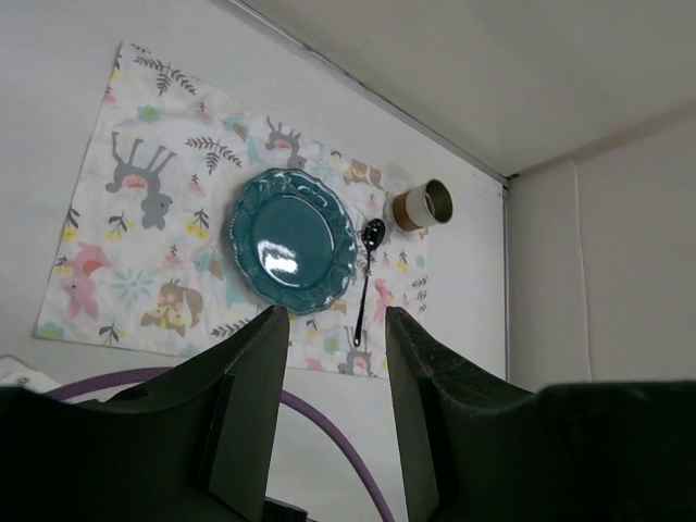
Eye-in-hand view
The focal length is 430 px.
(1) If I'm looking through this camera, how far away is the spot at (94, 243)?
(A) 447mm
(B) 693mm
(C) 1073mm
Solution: A
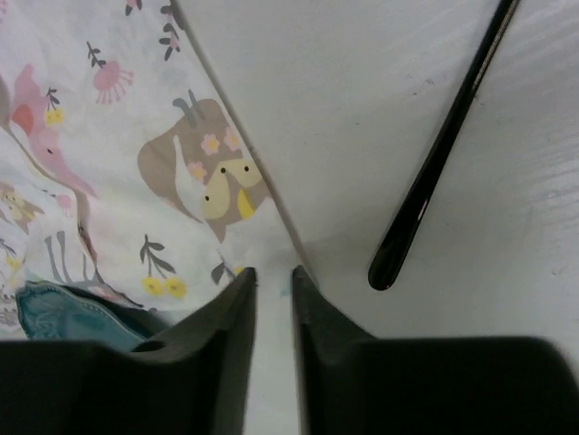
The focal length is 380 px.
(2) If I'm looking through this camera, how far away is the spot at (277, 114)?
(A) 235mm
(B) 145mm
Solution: B
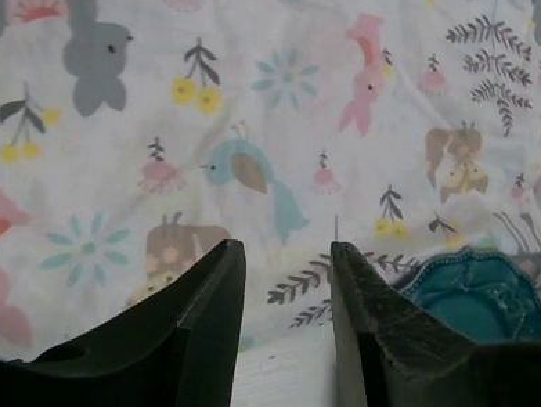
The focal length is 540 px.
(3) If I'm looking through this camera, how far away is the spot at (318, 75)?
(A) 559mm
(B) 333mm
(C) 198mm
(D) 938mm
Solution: B
